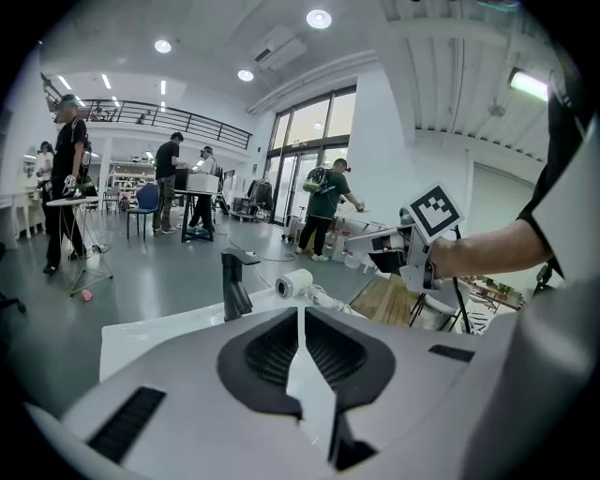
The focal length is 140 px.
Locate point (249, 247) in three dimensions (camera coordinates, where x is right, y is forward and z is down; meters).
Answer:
(-0.771, 2.157, 0.138)

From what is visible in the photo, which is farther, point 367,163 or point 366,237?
point 367,163

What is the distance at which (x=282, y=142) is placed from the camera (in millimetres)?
4423

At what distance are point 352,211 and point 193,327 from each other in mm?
2902

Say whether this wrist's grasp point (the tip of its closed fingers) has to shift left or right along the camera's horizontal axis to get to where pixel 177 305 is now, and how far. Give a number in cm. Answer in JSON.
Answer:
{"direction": "left", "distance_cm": 85.1}

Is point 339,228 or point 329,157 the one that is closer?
point 339,228

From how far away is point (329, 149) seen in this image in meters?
3.28

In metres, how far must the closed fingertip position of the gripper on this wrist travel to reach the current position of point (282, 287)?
0.35

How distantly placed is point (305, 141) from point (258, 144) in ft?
7.57

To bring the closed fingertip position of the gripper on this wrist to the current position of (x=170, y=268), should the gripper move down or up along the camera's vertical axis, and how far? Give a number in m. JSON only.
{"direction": "down", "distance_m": 0.235}

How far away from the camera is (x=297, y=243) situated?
2.78 m

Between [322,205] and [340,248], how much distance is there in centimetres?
81.0

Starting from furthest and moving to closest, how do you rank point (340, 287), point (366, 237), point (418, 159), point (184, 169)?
point (184, 169) → point (418, 159) → point (340, 287) → point (366, 237)

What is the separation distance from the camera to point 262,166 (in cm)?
491.2

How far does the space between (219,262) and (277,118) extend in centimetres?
591.5

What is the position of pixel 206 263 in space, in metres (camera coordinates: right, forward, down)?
(-1.006, 1.379, 0.270)

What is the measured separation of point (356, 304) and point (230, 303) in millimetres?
1435

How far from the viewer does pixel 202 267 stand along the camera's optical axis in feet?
4.25

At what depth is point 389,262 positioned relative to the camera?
227mm

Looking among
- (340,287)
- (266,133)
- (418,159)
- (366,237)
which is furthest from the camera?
(266,133)

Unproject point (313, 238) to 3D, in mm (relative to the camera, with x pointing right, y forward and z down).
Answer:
(267, 2557, -12)

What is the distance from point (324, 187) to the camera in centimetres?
191.1

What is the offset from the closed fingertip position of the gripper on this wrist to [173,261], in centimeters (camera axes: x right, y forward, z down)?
(-135.7, 112.1, 18.3)

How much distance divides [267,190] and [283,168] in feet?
3.08

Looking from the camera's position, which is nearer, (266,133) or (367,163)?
(367,163)

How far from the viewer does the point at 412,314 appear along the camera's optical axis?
56.25 inches

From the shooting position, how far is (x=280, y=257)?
204.7 centimetres
